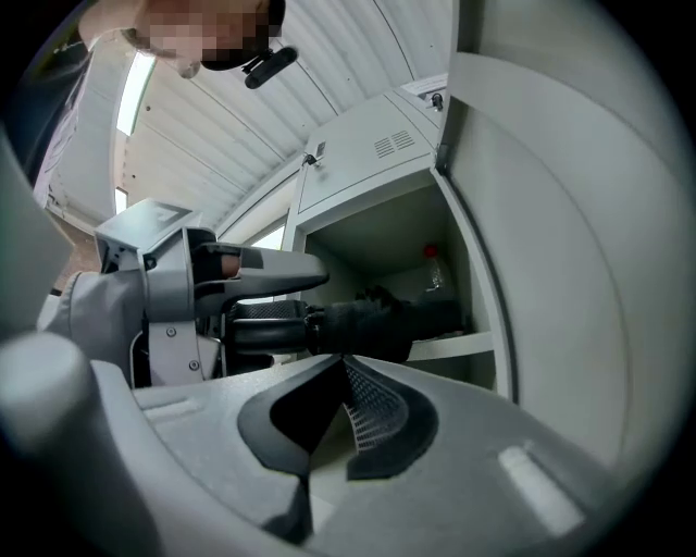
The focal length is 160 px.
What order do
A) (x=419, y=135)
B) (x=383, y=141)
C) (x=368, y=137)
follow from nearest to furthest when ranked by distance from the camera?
(x=419, y=135), (x=383, y=141), (x=368, y=137)

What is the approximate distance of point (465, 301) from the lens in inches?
11.43

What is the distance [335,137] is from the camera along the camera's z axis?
1.164 feet

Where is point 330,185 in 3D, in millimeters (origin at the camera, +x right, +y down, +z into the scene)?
(-30, -166, 280)

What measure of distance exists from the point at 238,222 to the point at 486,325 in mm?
2508

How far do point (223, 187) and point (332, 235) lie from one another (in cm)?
229.8

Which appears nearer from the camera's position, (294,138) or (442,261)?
(442,261)

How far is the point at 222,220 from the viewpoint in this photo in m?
2.143

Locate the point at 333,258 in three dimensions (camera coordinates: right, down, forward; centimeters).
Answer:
(-3.5, -4.6, 43.7)

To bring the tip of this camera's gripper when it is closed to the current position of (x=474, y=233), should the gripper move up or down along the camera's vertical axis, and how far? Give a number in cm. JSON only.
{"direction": "up", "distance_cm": 9.2}

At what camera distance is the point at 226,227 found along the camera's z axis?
6.897 ft

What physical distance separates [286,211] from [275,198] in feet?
0.733

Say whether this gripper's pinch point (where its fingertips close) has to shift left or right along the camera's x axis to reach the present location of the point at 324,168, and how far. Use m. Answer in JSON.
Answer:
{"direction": "left", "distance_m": 0.040}

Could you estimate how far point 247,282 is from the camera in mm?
101

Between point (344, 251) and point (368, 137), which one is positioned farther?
point (344, 251)

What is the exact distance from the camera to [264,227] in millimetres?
2037

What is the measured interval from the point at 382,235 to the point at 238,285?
0.326 meters

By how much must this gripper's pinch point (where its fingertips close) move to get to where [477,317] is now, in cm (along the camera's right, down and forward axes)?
(21.9, 1.4, 11.3)

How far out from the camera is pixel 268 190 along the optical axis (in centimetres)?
161.4

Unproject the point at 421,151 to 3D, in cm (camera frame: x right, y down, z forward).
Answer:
(11.1, -18.3, 19.6)

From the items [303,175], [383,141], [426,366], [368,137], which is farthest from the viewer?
[426,366]

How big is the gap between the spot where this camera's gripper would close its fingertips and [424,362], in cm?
43.9

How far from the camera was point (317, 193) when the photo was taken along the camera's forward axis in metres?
0.293

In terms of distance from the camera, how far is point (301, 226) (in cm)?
29.2

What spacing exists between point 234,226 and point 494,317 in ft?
8.556

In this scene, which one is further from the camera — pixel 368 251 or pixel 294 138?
pixel 294 138

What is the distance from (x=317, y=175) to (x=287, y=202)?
63.02 inches
